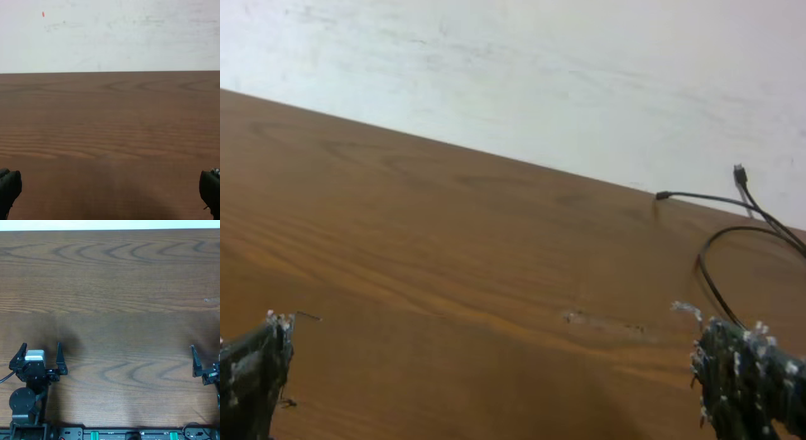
What's the distance between the white wall @ <590, 66> and the spot at <302, 348> (cm)?
About 47.1 cm
Which has the larger distance to the camera, the spot at <302, 348> or the spot at <595, 214>?
The spot at <595, 214>
Estimate depth: the white wall @ <590, 66>. In cm, please.
About 54.8 cm
Quick sanity check: the spot at <732, 177> more than 40 cm out from the camera? Reply YES or NO.
YES
